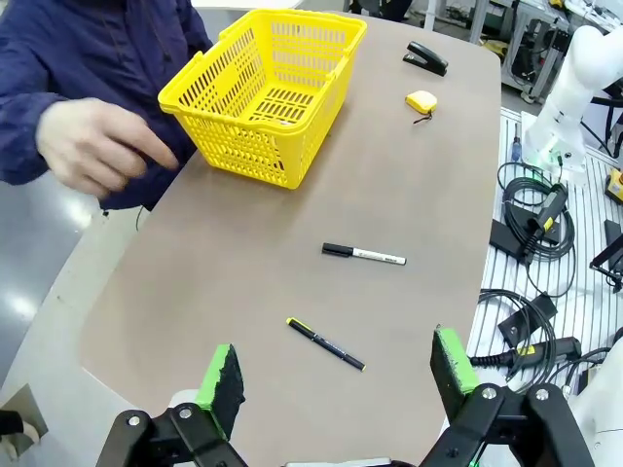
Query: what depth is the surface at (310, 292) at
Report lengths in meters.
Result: 0.538 m or so.
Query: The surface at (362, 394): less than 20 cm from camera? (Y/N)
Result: N
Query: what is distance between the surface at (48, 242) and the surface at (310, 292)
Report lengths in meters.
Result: Around 1.941 m.
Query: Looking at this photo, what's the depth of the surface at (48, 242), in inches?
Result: 65.5 in or so.
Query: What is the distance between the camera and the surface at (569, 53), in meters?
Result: 0.595 m from the camera.
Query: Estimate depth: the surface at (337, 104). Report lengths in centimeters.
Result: Estimated at 63.4 cm.
